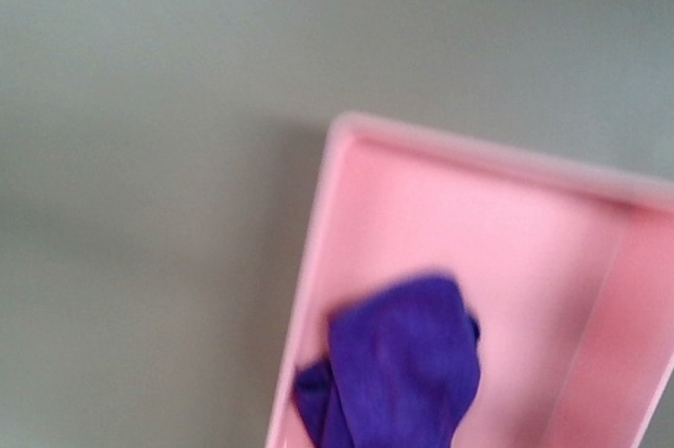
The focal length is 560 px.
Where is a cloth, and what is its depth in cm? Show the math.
Pixel: (382, 403)
Edge pixels: (311, 438), (476, 358)
Size in pixels = √((476 - 311)² + (438 - 358)²) = 183 px
Actual size ≈ 15.9 cm
Depth = focal length × actual size / size in pixels = 560 × 15.9 / 183 = 48.7 cm
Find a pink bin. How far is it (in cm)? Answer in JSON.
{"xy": [585, 266], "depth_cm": 43.9}
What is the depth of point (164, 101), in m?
0.42
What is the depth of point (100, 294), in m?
0.47
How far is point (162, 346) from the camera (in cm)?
47.9
